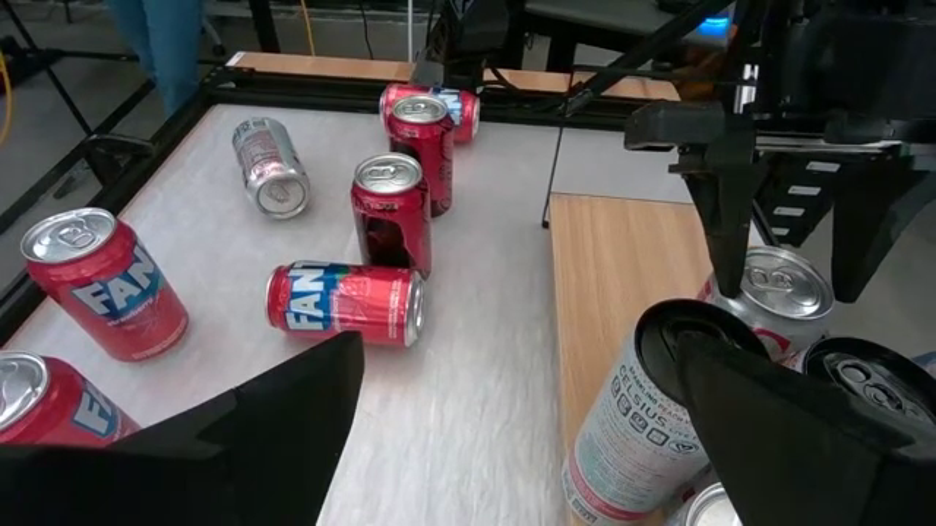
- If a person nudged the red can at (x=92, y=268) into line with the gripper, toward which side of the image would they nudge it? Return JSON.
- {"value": "right"}
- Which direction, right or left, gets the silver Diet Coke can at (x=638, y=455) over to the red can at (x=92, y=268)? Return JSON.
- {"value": "left"}
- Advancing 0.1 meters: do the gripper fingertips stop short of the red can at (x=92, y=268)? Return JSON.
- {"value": true}
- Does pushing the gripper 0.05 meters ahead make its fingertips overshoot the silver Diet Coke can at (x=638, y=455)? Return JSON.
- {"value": false}
